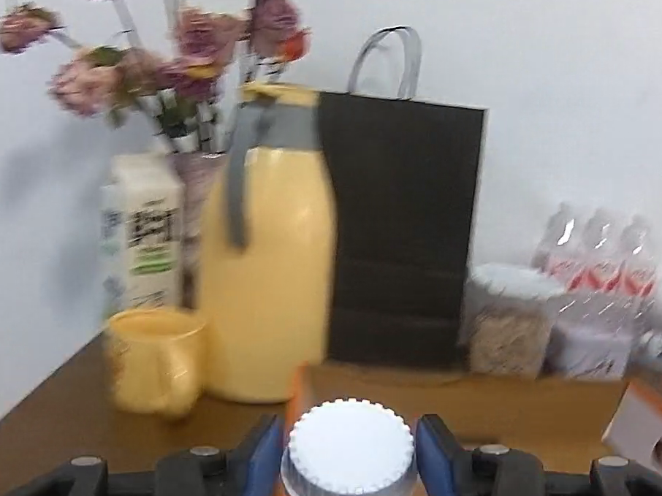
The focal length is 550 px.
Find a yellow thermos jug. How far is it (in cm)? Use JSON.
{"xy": [267, 218], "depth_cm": 50.0}
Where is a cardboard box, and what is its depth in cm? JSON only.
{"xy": [560, 419], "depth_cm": 50.0}
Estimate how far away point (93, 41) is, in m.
0.686
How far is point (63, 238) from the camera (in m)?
0.756
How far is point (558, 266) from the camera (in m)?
0.732
